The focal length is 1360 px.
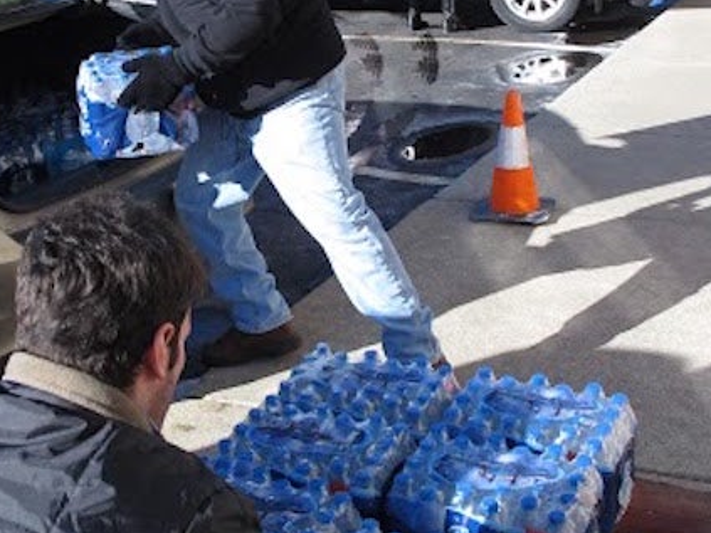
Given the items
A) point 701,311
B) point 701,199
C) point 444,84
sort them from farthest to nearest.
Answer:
point 444,84 → point 701,199 → point 701,311

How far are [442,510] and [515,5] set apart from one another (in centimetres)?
775

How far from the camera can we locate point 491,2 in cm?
1018

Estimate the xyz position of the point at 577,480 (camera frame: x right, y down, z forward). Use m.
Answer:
(0.45, 0.43, 2.75)

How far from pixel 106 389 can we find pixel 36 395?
96 mm

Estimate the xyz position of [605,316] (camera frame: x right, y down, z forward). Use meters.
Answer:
(0.88, 0.18, 4.83)

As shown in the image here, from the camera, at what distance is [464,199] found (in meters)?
6.14

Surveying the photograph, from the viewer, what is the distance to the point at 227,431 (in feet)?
13.4

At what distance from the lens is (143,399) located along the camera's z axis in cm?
189

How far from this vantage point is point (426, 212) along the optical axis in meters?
5.98

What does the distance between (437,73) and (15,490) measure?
7.47 m

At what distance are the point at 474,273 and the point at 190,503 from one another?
3626 mm

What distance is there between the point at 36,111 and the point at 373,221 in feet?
4.94

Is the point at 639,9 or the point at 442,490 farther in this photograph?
the point at 639,9

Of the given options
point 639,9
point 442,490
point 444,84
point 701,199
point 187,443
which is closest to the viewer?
point 442,490

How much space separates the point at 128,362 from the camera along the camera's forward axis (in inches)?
72.6

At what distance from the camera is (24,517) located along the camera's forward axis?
1647 mm

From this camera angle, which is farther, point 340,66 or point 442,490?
point 340,66

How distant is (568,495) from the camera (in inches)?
107

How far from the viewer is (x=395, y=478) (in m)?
2.86

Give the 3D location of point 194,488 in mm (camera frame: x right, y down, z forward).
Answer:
(-208, 285, 1748)

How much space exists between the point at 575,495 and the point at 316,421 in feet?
2.02
